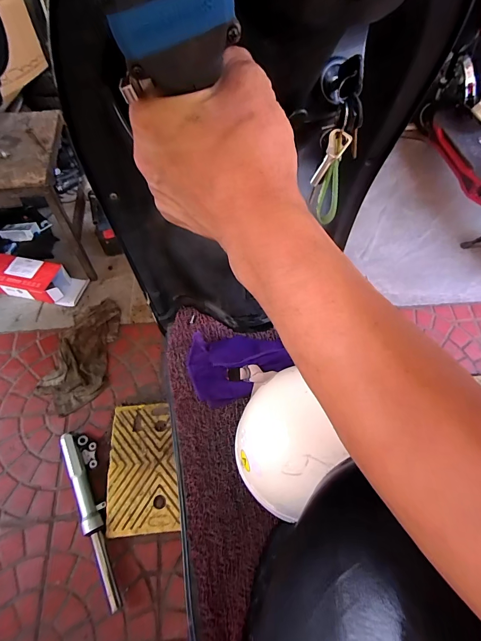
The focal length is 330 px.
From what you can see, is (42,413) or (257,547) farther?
(42,413)

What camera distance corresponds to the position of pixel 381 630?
0.174 m

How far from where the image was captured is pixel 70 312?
102.0 centimetres

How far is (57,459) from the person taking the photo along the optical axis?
2.749 ft

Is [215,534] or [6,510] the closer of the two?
[215,534]

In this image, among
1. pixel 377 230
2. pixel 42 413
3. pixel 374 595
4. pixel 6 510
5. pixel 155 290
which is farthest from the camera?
pixel 377 230

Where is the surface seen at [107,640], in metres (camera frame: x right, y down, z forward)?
(-0.281, 0.678, 0.692)

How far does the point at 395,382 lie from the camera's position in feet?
0.481

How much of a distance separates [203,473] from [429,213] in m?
1.347

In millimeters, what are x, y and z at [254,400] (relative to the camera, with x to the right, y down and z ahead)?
(20, 118, 481)

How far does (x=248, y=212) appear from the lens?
0.561ft

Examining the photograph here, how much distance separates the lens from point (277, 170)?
6.69 inches

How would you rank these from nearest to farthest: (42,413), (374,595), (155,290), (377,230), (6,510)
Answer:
1. (374,595)
2. (155,290)
3. (6,510)
4. (42,413)
5. (377,230)

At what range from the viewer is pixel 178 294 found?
2.223ft

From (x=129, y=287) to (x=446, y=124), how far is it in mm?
1407

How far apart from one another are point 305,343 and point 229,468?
43.6 centimetres

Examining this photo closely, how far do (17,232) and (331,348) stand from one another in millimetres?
1336

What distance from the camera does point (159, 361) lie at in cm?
95.1

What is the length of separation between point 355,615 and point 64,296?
1090 mm

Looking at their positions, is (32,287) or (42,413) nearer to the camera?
(42,413)

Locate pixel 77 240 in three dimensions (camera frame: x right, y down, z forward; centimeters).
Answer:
(-48.1, -23.7, 96.4)

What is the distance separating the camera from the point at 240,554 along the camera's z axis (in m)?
0.463

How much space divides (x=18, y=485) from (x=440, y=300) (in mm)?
1333
